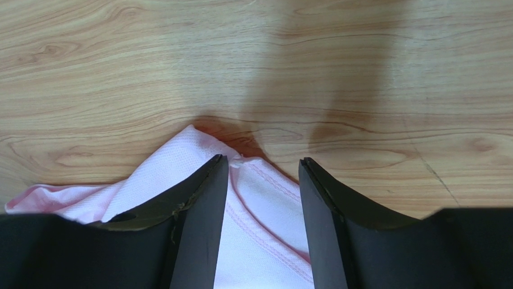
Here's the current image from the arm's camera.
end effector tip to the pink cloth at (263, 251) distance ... 87 mm
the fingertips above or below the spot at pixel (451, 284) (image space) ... above
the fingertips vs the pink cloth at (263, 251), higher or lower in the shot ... higher
